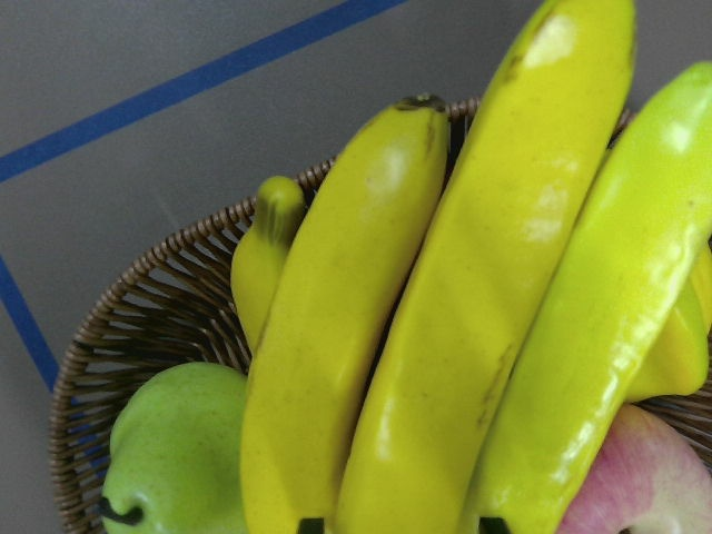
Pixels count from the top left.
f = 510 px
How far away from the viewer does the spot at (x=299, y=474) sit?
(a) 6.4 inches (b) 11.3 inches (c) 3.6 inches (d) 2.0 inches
(a)
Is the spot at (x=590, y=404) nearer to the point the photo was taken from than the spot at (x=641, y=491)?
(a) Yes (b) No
(a)
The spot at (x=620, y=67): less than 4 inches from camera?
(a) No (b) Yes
(a)
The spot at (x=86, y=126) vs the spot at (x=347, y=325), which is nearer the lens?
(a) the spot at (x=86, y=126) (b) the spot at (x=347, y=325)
(b)
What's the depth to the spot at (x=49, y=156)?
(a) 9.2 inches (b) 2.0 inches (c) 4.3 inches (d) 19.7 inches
(a)
